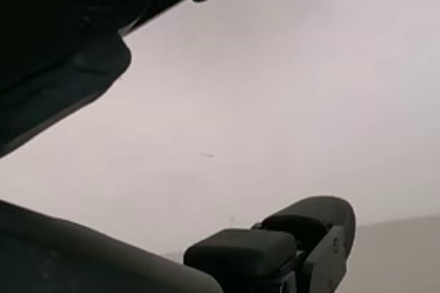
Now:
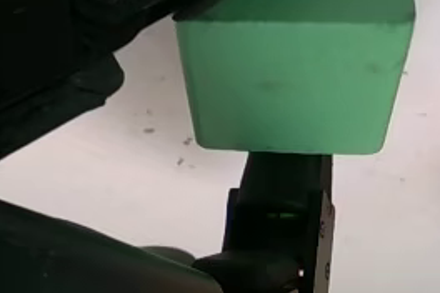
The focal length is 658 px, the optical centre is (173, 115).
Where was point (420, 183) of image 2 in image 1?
out of view
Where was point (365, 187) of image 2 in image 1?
out of view
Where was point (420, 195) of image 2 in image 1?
out of view
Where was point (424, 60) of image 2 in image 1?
out of view
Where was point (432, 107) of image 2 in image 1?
out of view
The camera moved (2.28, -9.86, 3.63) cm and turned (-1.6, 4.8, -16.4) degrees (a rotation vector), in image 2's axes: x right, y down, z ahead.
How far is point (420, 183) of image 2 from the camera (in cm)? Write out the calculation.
Same point in image 1: out of view, so can't triangulate
Estimated depth ~ 30.9 cm
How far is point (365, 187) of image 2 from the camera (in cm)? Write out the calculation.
Same point in image 1: out of view, so can't triangulate
Estimated depth ~ 32.1 cm
